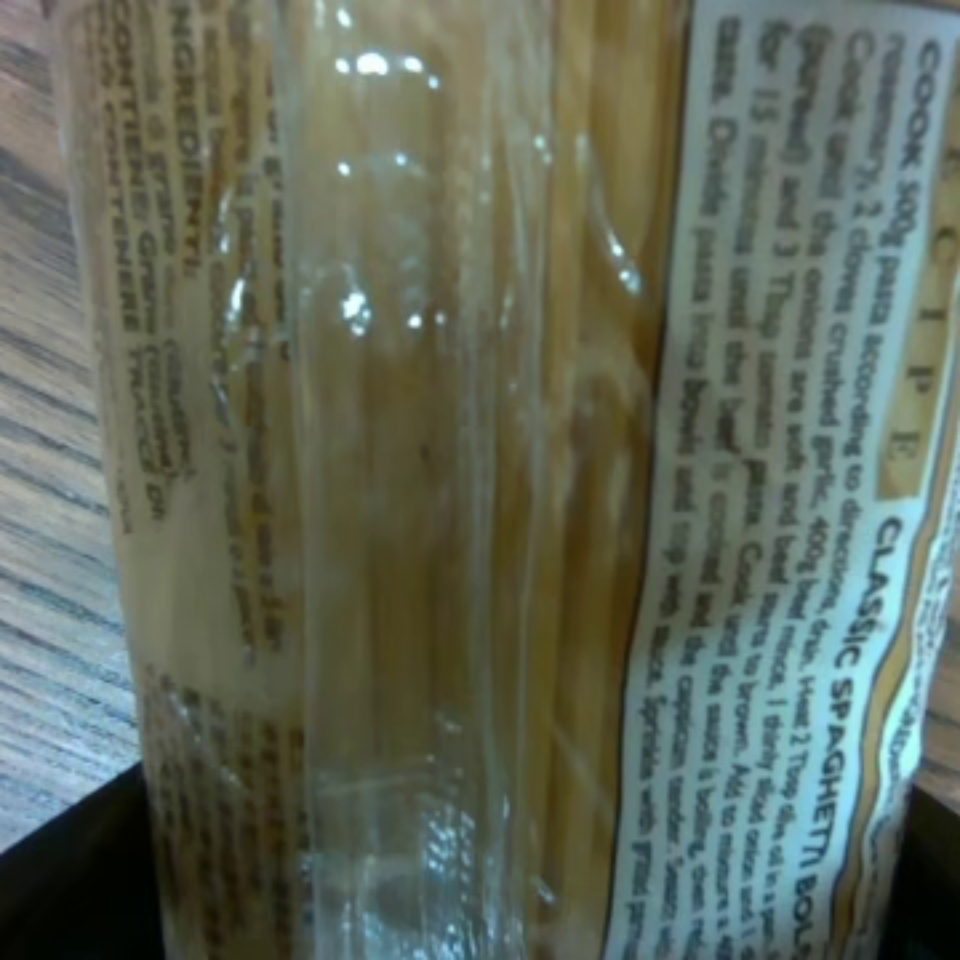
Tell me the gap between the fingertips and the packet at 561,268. 0.06 m from the fingertips.
